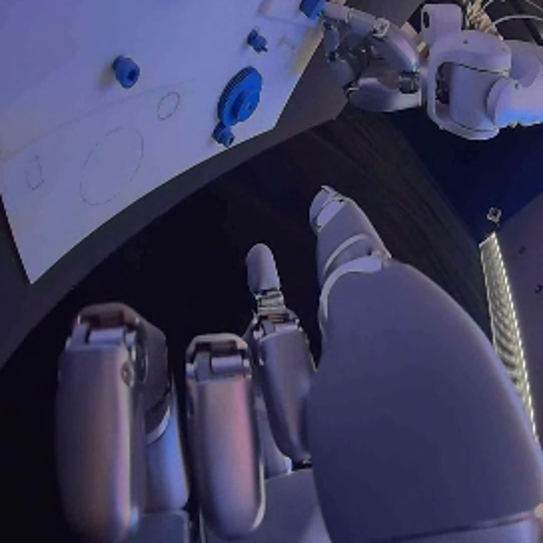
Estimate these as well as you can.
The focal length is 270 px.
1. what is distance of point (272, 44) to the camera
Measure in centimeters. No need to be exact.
27cm from the camera.
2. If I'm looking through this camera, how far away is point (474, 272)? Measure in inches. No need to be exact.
Estimated at 78in.
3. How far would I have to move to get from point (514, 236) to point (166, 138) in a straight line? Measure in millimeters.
The distance is about 3089mm.
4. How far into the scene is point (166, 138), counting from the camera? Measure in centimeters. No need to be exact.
The camera is 25cm from point (166, 138).
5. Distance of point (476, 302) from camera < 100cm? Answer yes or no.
No
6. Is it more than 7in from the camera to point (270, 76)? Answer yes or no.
Yes
